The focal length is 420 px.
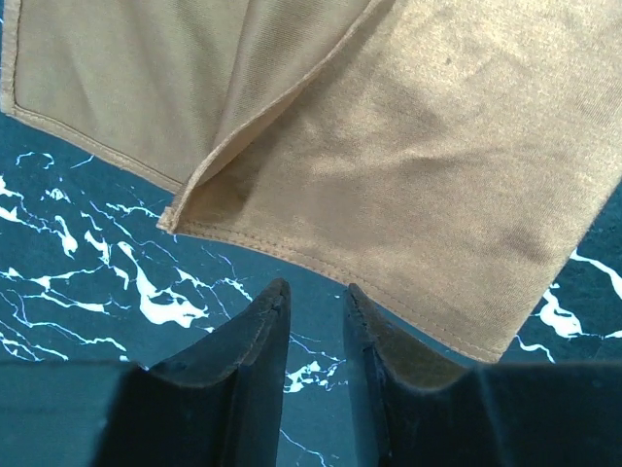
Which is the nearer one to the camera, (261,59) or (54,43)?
(261,59)

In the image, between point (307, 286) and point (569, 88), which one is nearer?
point (569, 88)

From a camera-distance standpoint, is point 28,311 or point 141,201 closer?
point 141,201

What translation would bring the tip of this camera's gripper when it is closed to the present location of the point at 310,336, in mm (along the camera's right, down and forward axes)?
(-1, 33, 63)

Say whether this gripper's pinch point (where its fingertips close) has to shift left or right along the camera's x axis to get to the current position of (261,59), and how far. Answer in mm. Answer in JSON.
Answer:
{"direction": "left", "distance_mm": 20}

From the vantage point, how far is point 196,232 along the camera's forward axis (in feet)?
0.627

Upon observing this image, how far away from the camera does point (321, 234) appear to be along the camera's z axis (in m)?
0.189

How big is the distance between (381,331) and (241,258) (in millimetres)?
122

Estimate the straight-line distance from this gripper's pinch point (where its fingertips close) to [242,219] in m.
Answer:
0.061

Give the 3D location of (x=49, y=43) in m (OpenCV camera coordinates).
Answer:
(-0.117, -0.085, 0.189)

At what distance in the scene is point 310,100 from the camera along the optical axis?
0.563ft

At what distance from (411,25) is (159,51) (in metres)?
0.104

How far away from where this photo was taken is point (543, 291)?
0.541ft

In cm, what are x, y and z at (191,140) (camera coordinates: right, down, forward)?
(-5.3, -4.2, 19.0)

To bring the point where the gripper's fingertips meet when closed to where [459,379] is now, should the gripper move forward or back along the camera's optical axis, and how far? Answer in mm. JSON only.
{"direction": "back", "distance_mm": 111}

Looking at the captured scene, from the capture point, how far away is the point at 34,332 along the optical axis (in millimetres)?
255

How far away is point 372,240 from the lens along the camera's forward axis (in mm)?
184

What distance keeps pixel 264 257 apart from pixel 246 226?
0.061ft

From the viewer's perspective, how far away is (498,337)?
6.76 inches

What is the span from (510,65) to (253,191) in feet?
0.376

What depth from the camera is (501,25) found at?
0.149 meters

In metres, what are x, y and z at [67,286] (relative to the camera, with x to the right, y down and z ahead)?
(-0.136, 0.030, 0.237)

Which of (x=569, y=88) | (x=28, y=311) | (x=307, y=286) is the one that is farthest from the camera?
(x=28, y=311)

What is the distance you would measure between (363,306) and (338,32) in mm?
106

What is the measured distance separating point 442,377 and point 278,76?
13.5 centimetres

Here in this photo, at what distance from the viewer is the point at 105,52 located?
18.5 cm

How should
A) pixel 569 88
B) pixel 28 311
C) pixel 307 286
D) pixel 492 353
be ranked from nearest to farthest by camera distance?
pixel 569 88, pixel 492 353, pixel 307 286, pixel 28 311
